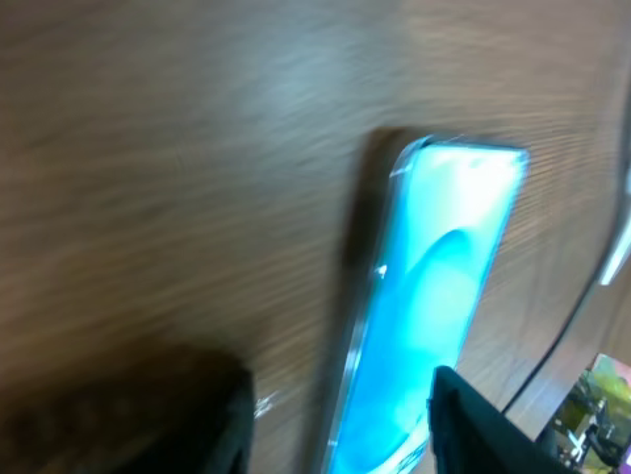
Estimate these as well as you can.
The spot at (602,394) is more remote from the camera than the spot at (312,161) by 74.8 inches.
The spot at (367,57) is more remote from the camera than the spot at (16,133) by 1.3 inches.
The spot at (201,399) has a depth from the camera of 3.6 inches.
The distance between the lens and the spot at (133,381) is 3.1 inches.
